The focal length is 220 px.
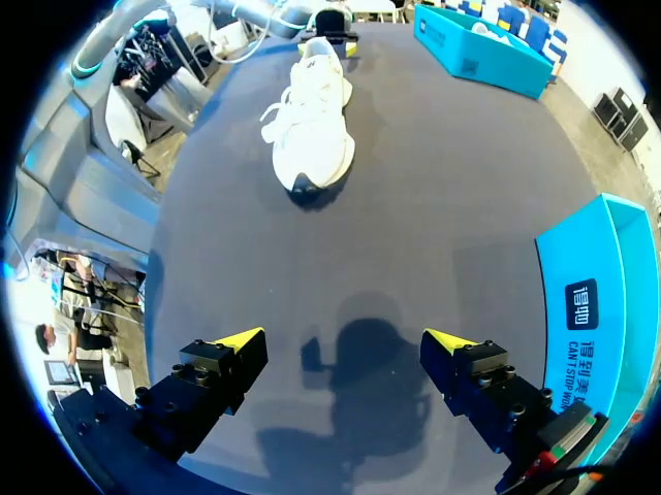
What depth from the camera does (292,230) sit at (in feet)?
0.858

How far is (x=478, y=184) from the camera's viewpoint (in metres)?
0.252

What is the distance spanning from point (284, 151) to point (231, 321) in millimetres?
215

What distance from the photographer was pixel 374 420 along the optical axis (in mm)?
191

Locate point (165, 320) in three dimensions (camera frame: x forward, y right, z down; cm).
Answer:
(24.8, -28.7, 10.6)

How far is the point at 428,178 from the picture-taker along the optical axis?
261 mm

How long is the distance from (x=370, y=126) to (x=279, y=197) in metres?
0.179

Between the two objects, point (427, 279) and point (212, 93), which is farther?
point (212, 93)

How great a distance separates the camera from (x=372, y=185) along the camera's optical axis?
0.267m

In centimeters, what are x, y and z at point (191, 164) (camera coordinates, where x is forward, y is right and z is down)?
(33.0, -30.9, -18.0)

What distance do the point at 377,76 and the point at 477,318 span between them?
474 mm

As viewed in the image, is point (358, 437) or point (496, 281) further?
point (496, 281)

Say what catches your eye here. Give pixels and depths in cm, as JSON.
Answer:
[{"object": "shoe", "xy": [308, 129], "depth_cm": 21.2}]

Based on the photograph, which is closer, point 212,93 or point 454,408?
point 454,408

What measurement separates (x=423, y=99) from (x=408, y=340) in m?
0.400

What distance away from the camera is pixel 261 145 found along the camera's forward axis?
31.2cm

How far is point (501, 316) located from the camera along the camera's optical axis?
204mm

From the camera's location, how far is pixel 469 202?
24.6 cm
